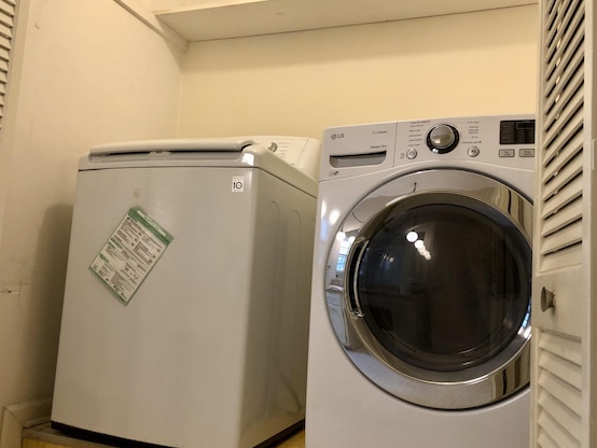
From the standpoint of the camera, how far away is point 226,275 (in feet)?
4.30

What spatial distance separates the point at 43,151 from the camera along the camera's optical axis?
1.60 meters

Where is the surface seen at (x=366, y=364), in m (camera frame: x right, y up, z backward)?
(0.15, -0.30, -1.20)

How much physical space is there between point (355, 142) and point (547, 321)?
66 centimetres

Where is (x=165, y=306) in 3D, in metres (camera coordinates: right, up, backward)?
(-0.32, -0.20, -1.35)

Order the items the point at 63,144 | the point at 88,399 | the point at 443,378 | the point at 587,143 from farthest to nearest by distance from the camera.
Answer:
the point at 63,144
the point at 88,399
the point at 443,378
the point at 587,143

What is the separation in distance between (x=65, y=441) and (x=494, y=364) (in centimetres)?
106

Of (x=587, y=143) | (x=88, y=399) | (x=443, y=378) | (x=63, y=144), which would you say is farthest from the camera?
(x=63, y=144)

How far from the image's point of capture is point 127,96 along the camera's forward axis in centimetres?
198

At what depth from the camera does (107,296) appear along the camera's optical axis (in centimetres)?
140

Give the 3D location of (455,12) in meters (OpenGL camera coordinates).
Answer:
(0.55, 0.74, -1.96)

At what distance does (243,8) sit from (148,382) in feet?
4.41

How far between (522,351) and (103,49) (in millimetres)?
1555

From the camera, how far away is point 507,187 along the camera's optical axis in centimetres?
117

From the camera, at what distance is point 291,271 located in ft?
5.03

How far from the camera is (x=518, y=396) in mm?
1102

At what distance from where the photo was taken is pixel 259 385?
52.8 inches

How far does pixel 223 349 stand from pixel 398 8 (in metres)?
1.34

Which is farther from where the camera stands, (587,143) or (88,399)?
(88,399)

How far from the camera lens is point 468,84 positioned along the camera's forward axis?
1927 mm

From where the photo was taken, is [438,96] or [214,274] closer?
[214,274]

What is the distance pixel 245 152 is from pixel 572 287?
841mm

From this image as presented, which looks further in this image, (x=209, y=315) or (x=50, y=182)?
(x=50, y=182)
